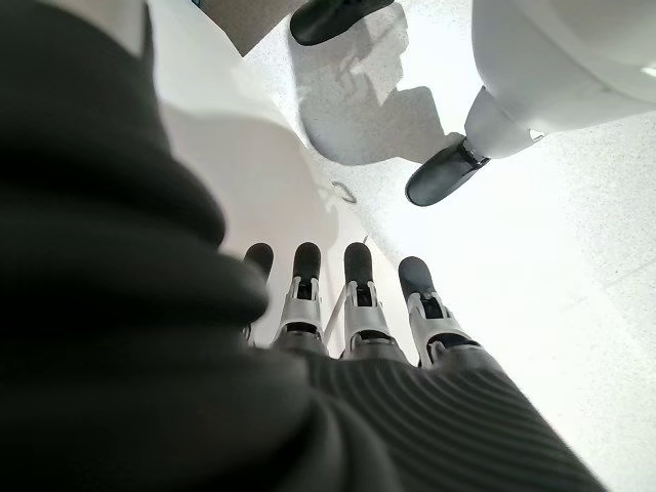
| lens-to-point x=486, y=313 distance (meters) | 0.556 |
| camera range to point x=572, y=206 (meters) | 0.501 |
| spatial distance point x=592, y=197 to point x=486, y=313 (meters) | 0.253 |
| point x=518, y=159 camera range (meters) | 0.508 |
